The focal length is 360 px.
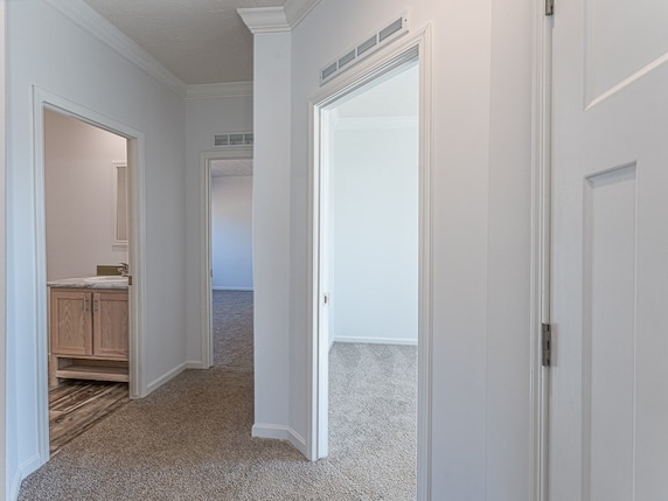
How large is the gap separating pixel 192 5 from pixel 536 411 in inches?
117

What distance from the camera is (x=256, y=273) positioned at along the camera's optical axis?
2504 millimetres

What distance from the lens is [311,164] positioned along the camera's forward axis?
2.23 meters

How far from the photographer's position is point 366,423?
269cm

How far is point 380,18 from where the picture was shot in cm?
166

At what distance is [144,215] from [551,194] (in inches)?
127

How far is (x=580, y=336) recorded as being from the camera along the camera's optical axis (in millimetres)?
803

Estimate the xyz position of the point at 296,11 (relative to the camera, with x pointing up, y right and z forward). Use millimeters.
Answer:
(1519, -241, 2290)

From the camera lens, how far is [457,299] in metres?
1.27

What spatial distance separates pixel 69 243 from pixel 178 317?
1573 mm

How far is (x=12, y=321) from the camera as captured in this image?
2.02 metres

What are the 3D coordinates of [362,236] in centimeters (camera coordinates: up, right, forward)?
(19, 39, 489)

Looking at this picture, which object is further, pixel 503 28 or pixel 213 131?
pixel 213 131

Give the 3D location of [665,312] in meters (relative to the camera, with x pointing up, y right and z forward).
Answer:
(-0.10, 0.53, 0.57)

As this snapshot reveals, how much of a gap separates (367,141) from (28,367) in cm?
414

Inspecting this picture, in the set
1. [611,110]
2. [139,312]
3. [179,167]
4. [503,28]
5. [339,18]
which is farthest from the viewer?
[179,167]

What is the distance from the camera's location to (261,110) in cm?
247

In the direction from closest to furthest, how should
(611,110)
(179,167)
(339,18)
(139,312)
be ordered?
1. (611,110)
2. (339,18)
3. (139,312)
4. (179,167)

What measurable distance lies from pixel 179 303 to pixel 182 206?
40.4 inches

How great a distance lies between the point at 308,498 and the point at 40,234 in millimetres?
2213

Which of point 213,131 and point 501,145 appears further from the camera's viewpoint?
point 213,131

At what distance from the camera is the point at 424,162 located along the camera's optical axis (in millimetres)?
1384
